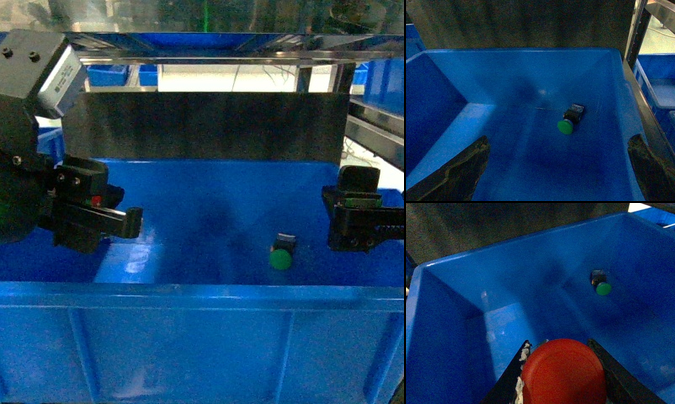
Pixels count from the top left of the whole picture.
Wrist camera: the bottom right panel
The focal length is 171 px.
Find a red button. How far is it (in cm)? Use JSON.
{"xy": [564, 373], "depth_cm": 7.1}
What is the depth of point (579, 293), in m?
0.441
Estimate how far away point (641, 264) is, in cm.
37.0
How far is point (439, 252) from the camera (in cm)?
29.8
